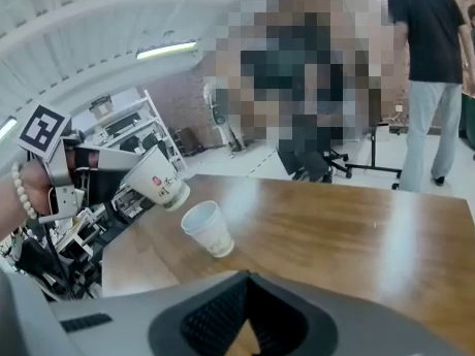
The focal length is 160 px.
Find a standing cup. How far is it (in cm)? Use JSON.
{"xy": [209, 228], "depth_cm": 25.5}
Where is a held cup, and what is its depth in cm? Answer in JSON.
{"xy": [155, 180], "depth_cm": 20.1}
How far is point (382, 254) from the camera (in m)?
0.18
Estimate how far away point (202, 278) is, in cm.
27.4
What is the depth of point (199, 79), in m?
3.54
